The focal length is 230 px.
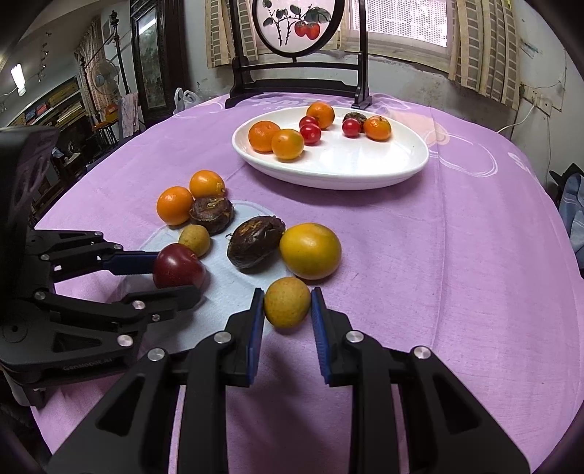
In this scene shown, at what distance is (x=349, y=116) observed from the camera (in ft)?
1.02

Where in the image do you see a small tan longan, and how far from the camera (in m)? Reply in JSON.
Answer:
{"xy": [287, 302], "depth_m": 0.108}

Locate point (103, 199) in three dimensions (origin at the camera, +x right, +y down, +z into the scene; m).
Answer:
(-0.294, -0.061, 0.260)

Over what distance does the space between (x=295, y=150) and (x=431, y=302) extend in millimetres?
203

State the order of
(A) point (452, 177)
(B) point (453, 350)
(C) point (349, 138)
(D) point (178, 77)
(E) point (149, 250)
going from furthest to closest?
1. (D) point (178, 77)
2. (C) point (349, 138)
3. (A) point (452, 177)
4. (E) point (149, 250)
5. (B) point (453, 350)

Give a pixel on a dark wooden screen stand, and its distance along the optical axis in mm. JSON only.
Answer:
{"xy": [297, 85], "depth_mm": 458}

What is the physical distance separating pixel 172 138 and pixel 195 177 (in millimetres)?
248

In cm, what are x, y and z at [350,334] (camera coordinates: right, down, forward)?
(2.3, 3.6, 7.8)

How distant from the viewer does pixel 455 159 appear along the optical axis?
0.25 meters

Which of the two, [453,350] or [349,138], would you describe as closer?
[453,350]

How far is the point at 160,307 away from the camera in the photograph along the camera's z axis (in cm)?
10.7

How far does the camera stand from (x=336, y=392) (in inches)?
3.98

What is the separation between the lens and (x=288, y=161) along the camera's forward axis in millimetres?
251

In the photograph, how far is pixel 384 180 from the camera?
0.591 feet

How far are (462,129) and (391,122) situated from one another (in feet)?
0.68

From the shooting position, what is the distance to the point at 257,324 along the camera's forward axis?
9.4cm

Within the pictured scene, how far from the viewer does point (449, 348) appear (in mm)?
105

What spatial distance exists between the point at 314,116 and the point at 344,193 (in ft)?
0.56

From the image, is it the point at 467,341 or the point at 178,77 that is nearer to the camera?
the point at 467,341
